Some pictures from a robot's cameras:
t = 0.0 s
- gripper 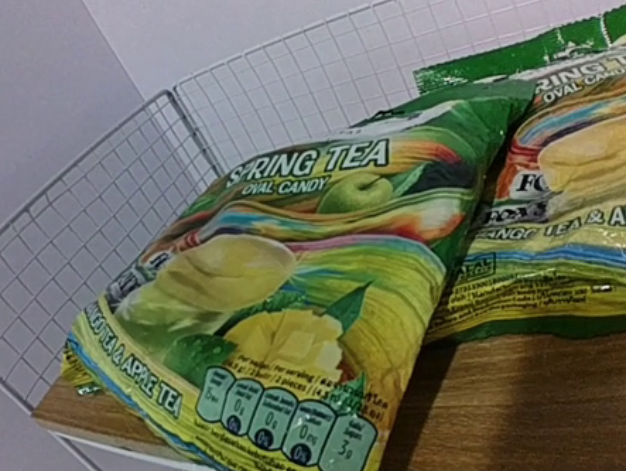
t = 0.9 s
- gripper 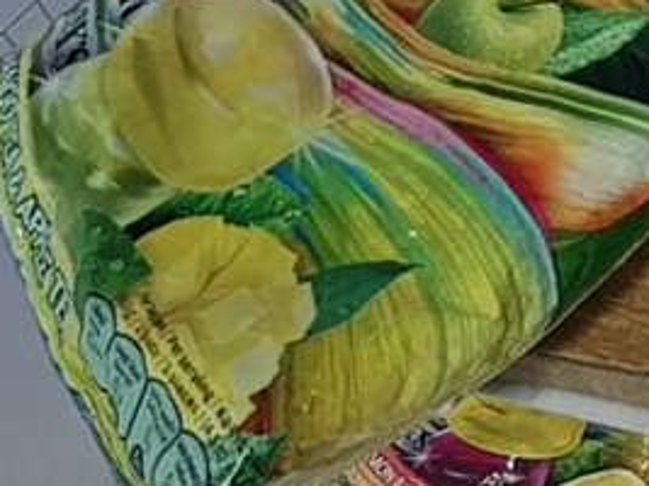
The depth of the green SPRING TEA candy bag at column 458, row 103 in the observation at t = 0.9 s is 3.8 inches.
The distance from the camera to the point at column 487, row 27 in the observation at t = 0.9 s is 3.9 inches.
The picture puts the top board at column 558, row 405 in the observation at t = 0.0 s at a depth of 3.7 inches.
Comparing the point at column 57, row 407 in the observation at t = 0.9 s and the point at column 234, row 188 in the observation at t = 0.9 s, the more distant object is the point at column 57, row 407 in the observation at t = 0.9 s.
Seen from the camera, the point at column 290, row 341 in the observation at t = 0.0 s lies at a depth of 4.0 inches.
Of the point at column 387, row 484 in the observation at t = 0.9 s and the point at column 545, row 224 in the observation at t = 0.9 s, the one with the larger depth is the point at column 387, row 484 in the observation at t = 0.9 s.
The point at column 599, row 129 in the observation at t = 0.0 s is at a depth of 5.2 inches.
